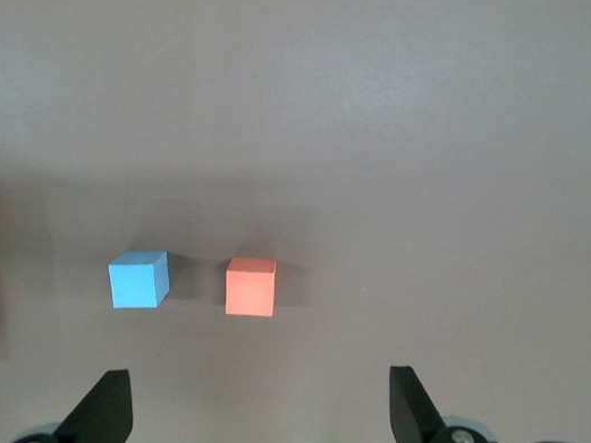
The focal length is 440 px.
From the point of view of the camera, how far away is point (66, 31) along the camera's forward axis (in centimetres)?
55.3

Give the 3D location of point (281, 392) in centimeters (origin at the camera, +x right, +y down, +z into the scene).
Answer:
(-2.1, 26.0, 66.9)

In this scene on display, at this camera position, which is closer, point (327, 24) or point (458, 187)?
point (327, 24)

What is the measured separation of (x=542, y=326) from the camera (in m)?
0.642

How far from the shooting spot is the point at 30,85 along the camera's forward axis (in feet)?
1.864

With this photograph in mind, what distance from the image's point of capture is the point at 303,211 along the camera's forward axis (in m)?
0.606

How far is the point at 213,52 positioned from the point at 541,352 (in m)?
0.631

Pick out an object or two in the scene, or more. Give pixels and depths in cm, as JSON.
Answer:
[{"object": "orange cube", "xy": [251, 286], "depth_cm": 56.7}, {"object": "loose light blue block", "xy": [138, 279], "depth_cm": 56.2}]

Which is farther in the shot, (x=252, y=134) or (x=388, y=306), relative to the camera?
(x=388, y=306)

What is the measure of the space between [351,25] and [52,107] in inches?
15.98

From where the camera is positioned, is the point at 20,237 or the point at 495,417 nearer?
the point at 20,237

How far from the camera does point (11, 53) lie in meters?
0.559

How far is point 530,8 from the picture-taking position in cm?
54.5

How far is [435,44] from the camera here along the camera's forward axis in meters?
0.556

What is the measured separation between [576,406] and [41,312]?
2.682ft

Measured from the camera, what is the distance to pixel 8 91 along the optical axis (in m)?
0.570

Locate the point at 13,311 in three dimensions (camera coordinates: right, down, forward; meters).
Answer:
(-0.419, 0.133, 0.641)

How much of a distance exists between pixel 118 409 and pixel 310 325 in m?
0.518
